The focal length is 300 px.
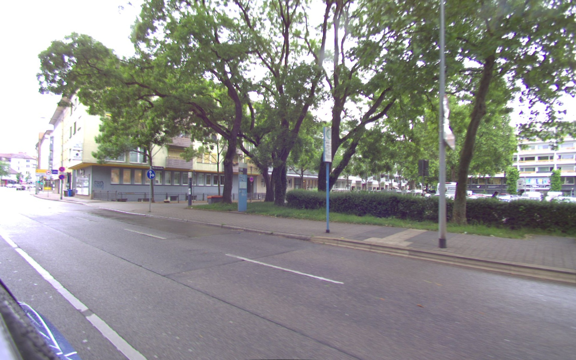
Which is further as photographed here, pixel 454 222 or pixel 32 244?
pixel 454 222

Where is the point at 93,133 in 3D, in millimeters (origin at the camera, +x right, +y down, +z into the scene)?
(-20209, -4759, 31894)

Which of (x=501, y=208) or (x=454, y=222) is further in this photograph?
(x=454, y=222)

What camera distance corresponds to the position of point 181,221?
1434 centimetres

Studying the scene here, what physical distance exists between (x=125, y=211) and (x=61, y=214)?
11.7 ft

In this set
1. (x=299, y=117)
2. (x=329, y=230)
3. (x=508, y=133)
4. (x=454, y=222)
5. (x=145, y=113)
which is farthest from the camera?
(x=508, y=133)

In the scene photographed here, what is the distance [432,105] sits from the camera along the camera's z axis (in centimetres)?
1081

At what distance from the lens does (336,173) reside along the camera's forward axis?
22.5m

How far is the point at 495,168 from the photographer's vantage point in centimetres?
5586

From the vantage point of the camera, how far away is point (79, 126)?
34.2 m

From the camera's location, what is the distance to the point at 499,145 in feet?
154

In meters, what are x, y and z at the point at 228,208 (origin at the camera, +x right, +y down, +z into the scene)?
(-3.37, 1.75, 18.31)

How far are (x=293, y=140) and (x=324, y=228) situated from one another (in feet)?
28.4

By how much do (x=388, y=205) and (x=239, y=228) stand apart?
7.23 m

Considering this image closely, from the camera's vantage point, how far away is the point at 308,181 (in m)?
65.0

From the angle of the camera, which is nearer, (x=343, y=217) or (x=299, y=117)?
(x=343, y=217)

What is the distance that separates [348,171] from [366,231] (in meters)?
14.3

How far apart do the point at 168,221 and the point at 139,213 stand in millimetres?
5103

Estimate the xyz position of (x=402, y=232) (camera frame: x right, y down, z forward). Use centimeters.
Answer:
(383, 167, 961)

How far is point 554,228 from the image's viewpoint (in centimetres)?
1041

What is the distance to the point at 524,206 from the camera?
35.4ft

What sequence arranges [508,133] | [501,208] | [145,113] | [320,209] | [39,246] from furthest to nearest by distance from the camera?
[508,133]
[145,113]
[320,209]
[501,208]
[39,246]

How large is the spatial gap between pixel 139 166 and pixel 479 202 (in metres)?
34.3
